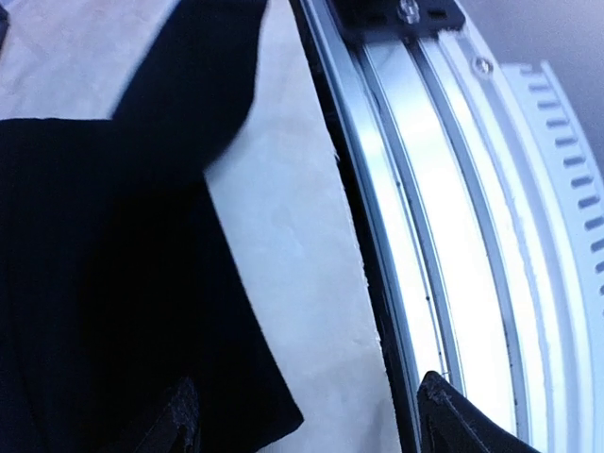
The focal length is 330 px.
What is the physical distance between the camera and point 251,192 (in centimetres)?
13.2

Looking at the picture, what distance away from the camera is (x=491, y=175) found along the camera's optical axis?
0.415 feet

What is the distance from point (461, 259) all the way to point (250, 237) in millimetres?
83

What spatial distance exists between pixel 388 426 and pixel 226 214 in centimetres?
10.5

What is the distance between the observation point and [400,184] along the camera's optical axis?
0.424ft

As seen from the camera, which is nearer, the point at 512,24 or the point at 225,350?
the point at 225,350

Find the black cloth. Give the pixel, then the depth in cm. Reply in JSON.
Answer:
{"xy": [94, 236], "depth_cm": 13.0}

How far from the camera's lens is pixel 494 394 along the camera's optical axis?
107mm

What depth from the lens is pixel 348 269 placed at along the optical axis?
0.123 metres

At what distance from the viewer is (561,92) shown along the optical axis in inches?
5.31

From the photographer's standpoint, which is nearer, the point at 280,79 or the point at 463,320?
the point at 463,320

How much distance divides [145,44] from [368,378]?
20.2 cm

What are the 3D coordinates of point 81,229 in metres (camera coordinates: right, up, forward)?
(-0.102, -0.001, 0.131)

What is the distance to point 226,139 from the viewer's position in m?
0.137

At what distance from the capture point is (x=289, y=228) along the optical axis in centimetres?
12.8

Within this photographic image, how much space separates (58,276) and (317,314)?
12.1 cm

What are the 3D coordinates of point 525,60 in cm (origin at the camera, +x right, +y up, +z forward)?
(12.3, 9.2, 14.0)

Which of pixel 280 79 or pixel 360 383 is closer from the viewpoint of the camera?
pixel 360 383
